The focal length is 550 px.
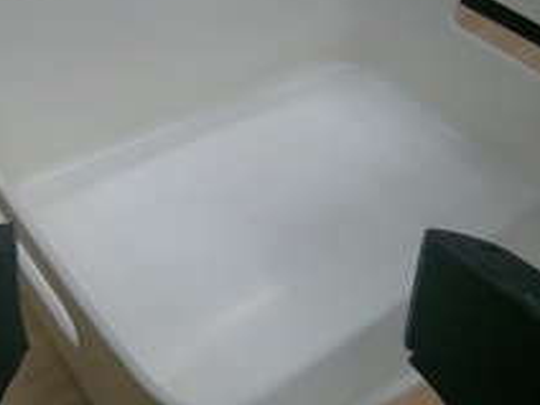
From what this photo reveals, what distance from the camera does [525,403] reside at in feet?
0.259

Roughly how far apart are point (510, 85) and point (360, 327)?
0.528 feet

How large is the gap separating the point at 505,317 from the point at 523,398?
1.1 centimetres

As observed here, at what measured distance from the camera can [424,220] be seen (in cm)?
30.1

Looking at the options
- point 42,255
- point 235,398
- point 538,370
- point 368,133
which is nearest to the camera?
point 538,370

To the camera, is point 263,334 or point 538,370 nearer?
point 538,370

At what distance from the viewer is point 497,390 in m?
0.084

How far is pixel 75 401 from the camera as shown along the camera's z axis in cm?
19.8

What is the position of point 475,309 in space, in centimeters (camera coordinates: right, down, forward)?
(3.0, 1.6, 8.9)

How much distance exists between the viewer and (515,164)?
33.7cm

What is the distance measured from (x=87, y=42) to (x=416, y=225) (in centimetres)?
18.5

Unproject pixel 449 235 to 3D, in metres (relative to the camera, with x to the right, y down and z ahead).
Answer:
(0.029, 0.006, 0.100)

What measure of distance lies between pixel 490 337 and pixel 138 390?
2.79 inches

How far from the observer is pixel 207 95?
321 mm

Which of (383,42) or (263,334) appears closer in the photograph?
(263,334)

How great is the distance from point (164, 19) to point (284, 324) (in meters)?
0.157

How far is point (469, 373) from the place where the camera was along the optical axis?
9.0cm

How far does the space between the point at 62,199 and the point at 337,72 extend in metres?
0.204

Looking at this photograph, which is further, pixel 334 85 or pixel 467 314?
pixel 334 85

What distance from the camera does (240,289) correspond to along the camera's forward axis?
0.816ft

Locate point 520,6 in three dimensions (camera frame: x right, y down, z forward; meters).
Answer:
(0.120, -0.095, 0.305)

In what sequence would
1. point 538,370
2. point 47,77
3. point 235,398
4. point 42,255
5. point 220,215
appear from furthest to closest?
point 220,215
point 47,77
point 235,398
point 42,255
point 538,370

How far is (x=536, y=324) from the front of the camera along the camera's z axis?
7.8cm
